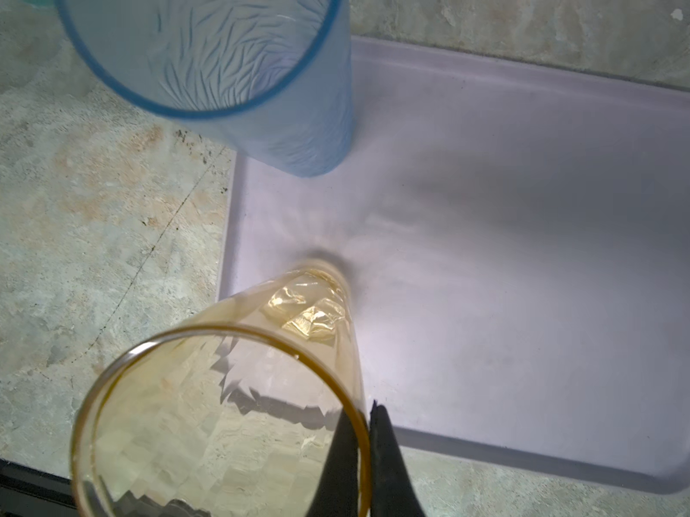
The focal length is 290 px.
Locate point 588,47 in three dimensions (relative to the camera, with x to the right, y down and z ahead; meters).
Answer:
(0.175, -0.142, 0.197)

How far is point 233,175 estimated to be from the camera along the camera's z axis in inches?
8.84

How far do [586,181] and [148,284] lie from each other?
13.43 inches

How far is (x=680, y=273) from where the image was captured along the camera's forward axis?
0.201m

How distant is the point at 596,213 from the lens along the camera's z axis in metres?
0.202

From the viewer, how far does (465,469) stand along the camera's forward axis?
0.230 m

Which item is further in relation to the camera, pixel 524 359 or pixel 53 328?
pixel 53 328

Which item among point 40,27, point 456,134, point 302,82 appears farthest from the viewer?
point 40,27

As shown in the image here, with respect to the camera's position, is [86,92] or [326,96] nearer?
[326,96]

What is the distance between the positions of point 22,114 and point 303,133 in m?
0.269

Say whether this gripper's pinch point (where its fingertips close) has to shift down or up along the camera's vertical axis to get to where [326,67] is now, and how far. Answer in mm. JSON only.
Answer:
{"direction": "up", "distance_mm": 102}

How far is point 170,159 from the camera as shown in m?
0.231

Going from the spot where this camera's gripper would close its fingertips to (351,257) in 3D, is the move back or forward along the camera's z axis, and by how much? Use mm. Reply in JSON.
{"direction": "forward", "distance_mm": 127}

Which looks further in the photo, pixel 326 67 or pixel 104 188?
pixel 104 188

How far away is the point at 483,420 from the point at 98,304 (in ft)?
1.041

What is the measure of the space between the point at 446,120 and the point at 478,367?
0.576ft

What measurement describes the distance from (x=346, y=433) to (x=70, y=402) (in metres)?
0.294

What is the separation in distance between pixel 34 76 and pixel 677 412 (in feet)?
1.804

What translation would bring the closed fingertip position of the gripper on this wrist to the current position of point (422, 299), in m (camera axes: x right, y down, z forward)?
(0.055, -0.020, 0.124)

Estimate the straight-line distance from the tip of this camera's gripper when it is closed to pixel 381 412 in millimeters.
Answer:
10

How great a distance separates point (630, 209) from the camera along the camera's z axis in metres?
0.200

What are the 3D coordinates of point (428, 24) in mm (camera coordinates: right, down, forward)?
(61, -159, 205)

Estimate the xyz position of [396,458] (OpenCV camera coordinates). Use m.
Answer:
(0.013, 0.046, 0.071)

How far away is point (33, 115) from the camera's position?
238mm

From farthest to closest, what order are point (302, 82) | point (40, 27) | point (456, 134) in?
point (40, 27), point (456, 134), point (302, 82)

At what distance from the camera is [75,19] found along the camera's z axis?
0.271 ft

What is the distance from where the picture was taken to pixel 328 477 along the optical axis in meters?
0.066
